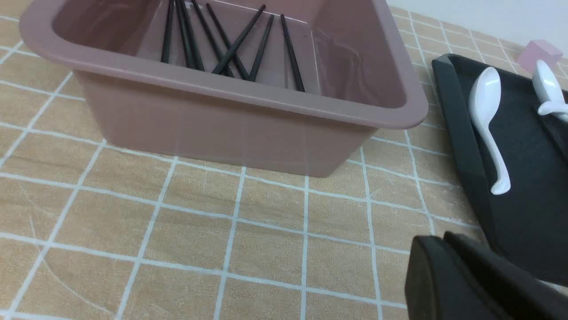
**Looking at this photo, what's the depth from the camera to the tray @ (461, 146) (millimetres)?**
Approximately 336 mm.

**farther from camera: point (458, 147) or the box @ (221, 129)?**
Point (458, 147).

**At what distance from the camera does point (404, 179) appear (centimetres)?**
33.0 cm, roughly.

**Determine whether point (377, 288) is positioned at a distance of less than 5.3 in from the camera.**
no

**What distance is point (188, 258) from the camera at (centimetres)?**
It's roughly 23.1 cm from the lens.

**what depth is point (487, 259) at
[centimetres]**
Close to 10.0 cm.

